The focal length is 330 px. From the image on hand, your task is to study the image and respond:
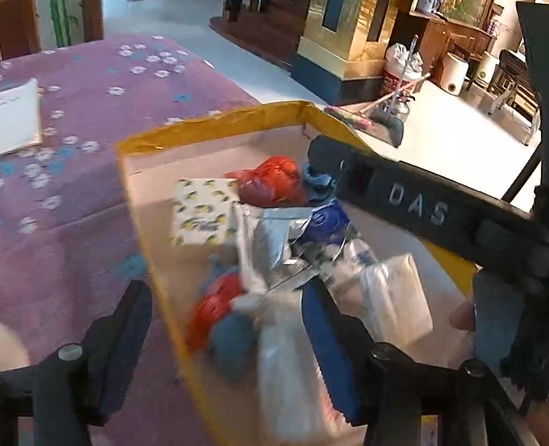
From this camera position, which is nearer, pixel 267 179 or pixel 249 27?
pixel 267 179

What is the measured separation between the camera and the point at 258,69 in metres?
2.258

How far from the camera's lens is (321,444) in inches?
7.12

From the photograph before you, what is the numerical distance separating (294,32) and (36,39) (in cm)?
227.0

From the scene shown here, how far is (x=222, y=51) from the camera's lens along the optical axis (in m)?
2.400

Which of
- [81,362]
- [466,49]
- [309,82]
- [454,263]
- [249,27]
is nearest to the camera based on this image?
[81,362]

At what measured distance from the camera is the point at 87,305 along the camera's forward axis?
0.697 ft

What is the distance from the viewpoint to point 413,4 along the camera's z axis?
1.763 meters

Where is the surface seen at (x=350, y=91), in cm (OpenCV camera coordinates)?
(54.1, -88.3, 209.1)

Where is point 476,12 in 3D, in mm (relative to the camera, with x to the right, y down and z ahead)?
(2745, -2574, 3001)

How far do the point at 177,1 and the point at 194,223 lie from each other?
444.7 cm

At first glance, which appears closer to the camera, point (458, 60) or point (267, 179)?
point (267, 179)

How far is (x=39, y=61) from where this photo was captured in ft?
1.412

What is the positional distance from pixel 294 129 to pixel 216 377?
28.7cm

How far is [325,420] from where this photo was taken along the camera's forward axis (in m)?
0.171

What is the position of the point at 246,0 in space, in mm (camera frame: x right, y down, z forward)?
(-215, -2266, 2807)

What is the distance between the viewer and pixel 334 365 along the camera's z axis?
0.294ft

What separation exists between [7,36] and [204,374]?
1.193 m

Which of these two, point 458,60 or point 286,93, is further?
point 458,60

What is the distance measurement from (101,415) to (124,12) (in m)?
4.112

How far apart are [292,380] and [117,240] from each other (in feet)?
0.593

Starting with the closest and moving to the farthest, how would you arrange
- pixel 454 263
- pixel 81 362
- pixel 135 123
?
pixel 81 362
pixel 454 263
pixel 135 123

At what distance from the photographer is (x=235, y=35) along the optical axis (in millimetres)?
2616
